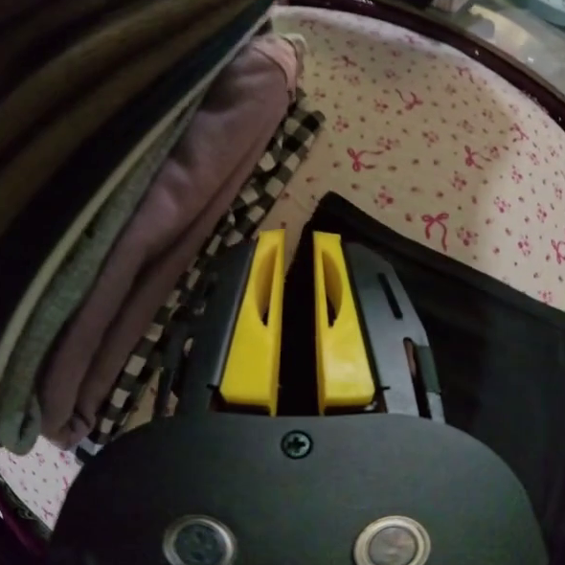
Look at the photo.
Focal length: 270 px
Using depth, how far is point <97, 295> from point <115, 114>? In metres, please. 0.099
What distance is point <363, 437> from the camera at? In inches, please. 2.0
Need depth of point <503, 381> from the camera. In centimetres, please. 18.9
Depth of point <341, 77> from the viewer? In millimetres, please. 249
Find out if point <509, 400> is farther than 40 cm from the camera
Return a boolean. false
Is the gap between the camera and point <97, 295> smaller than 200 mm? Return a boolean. true
